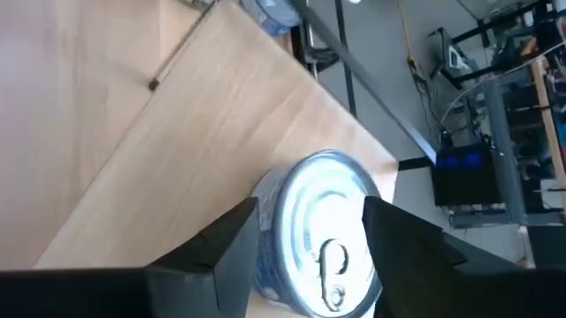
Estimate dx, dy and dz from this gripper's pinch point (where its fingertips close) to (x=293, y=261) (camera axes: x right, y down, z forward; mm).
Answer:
(-8, 27, 21)

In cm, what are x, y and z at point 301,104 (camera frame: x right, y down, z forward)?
(0.9, -3.8, 19.4)

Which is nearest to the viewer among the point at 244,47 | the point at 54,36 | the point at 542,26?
the point at 244,47

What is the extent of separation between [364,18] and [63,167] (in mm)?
2390

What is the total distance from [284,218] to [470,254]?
0.08 meters

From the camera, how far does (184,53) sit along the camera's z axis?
0.14 metres

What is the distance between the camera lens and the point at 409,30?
2.60 metres

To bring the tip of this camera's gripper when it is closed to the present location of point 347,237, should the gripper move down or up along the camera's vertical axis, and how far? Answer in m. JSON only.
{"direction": "down", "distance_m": 0.022}

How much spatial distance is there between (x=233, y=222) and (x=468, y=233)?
3059mm

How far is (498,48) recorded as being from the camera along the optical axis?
9.714 ft

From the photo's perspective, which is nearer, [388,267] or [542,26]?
[388,267]

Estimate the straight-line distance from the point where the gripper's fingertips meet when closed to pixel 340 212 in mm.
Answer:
49

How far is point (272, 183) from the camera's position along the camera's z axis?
0.14 meters

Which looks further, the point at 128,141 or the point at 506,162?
the point at 506,162

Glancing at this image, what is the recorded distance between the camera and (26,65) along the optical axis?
0.716 ft

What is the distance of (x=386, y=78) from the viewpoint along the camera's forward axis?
2246 mm

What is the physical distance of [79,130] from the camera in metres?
0.23

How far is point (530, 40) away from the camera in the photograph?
2.54 metres

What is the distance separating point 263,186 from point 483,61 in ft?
12.78

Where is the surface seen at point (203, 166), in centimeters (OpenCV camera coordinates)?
(-4.2, 0.3, 14.1)

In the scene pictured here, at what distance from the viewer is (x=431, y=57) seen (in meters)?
2.77

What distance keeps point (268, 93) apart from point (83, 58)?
182mm

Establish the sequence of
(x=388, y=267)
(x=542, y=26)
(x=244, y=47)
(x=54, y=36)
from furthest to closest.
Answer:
1. (x=542, y=26)
2. (x=54, y=36)
3. (x=244, y=47)
4. (x=388, y=267)

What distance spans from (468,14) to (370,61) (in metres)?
2.40

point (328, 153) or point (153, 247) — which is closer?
point (153, 247)

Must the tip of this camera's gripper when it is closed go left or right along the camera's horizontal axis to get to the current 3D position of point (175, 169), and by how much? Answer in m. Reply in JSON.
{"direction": "left", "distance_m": 0.062}

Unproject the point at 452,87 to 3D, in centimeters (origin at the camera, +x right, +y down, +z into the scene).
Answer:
(168.4, -74.9, 293.0)
